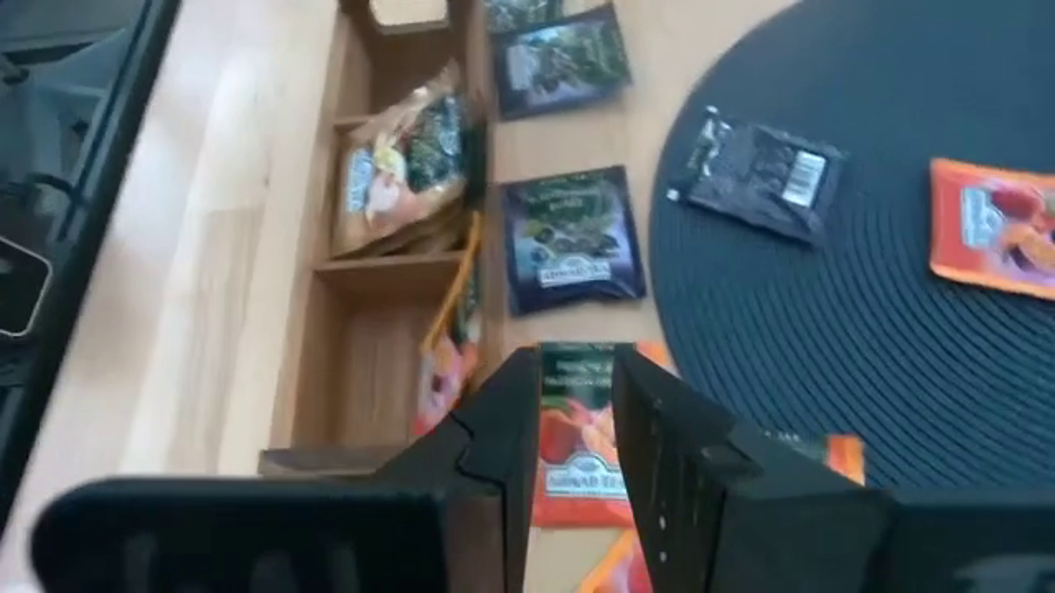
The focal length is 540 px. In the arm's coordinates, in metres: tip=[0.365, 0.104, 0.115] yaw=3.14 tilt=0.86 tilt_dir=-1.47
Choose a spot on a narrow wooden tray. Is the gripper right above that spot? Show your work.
Narrow wooden tray: pixel (371, 313)
Where the gripper would land: (587, 482)
Offset right in the image ≈ -0.094 m
Offset up in the image ≈ 0.074 m
Image right, in the arm's axes = (cos(yaw), sin(yaw)) = (cos(3.14), sin(3.14)) = (-1.000, 0.002)
Image up, in the arm's axes = (-sin(yaw), cos(yaw)) = (-0.002, -1.000)
Move = offset right · image right + offset up · image up = -0.094 · (-1.000, 0.002) + 0.074 · (-0.002, -1.000) = (0.094, -0.074) m
New position = tip + move = (0.365, 0.104) + (0.094, -0.074) = (0.459, 0.030) m
Distance to move = √(0.094² + (-0.074)²) = 0.120 m
Lined up (within 0.02 m)? 0.120 ≥ 0.02, so no
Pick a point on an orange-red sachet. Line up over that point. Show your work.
Orange-red sachet: pixel (576, 453)
Where the gripper would land: (587, 482)
Offset right in the image ≈ -0.004 m
Offset up in the image ≈ 0.012 m
Image right, in the arm's axes = (cos(yaw), sin(yaw)) = (cos(3.14), sin(3.14)) = (-1.000, 0.002)
Image up, in the arm's axes = (-sin(yaw), cos(yaw)) = (-0.002, -1.000)
Move = offset right · image right + offset up · image up = -0.004 · (-1.000, 0.002) + 0.012 · (-0.002, -1.000) = (0.004, -0.012) m
New position = tip + move = (0.365, 0.104) + (0.004, -0.012) = (0.369, 0.092) m
Distance to move = √(0.004² + (-0.012)²) = 0.013 m
Already lined up (within 0.02 m)? 0.013 < 0.02, so yes
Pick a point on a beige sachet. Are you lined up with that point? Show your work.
Beige sachet: pixel (401, 157)
Where the gripper would land: (587, 482)
Offset right in the image ≈ -0.069 m
Offset up in the image ≈ 0.120 m
Image right, in the arm's axes = (cos(yaw), sin(yaw)) = (cos(3.14), sin(3.14)) = (-1.000, 0.002)
Image up, in the arm's axes = (-sin(yaw), cos(yaw)) = (-0.002, -1.000)
Move = offset right · image right + offset up · image up = -0.069 · (-1.000, 0.002) + 0.120 · (-0.002, -1.000) = (0.069, -0.120) m
New position = tip + move = (0.365, 0.104) + (0.069, -0.120) = (0.434, -0.016) m
Distance to move = √(0.069² + (-0.120)²) = 0.138 m
Lined up (within 0.02 m)? 0.138 ≥ 0.02, so no
